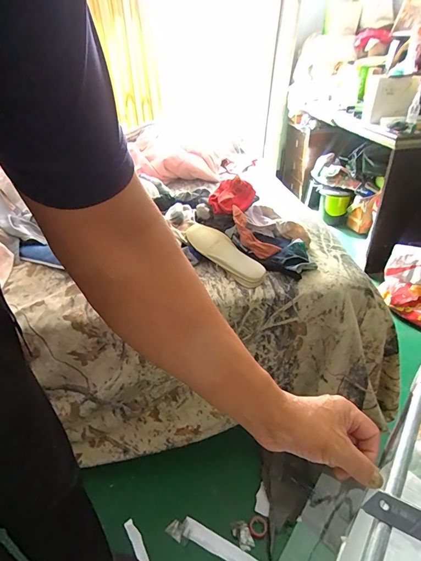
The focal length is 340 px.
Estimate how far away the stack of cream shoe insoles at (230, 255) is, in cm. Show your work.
Opposite edges: (189, 226), (262, 282)
Actual size ~ 22.4 cm
Size in the image = sqrt((262 - 189)**2 + (282 - 226)**2) = 92 px
Distance = focal length * actual size / size in the image = 340 * 22.4 / 92 = 82.8 cm
